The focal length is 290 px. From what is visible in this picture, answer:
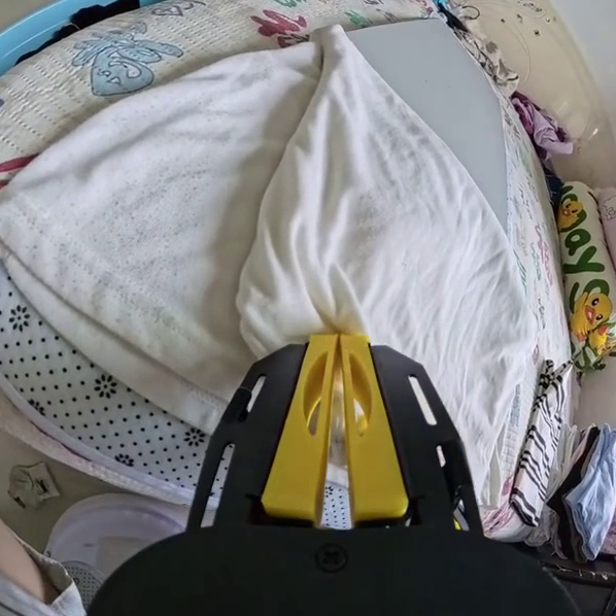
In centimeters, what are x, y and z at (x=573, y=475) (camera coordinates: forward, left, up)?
(60.7, -90.4, -56.8)

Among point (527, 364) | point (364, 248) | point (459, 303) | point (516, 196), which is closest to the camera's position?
point (364, 248)

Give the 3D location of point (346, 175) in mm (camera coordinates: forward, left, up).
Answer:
(217, -29, 106)

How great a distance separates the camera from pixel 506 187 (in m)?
0.65

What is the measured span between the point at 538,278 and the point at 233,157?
93.0cm

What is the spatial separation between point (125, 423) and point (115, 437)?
0.036ft

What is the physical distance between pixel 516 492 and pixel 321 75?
80.6cm

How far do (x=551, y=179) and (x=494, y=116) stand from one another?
47.56 inches

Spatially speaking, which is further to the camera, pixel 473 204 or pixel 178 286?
pixel 473 204

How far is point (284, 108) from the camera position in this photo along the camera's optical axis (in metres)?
0.22

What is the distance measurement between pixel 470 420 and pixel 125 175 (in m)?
0.41

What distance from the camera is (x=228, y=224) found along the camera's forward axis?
17.9 cm

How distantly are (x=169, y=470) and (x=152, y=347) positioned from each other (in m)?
0.08

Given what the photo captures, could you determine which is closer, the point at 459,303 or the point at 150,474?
the point at 150,474

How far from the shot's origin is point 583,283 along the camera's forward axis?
1.04 meters

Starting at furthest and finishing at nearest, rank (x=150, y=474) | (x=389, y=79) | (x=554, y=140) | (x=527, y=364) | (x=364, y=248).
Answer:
(x=554, y=140) > (x=527, y=364) > (x=389, y=79) > (x=364, y=248) > (x=150, y=474)

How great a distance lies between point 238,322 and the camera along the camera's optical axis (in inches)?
6.73

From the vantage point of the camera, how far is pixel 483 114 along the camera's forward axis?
27.37 inches

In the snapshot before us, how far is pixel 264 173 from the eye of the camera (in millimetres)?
199

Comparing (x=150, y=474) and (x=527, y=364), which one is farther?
(x=527, y=364)

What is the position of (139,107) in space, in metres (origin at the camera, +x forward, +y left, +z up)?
(0.147, 0.114, 0.132)

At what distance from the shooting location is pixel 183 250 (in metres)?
0.16

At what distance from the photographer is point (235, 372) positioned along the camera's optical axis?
6.55 inches
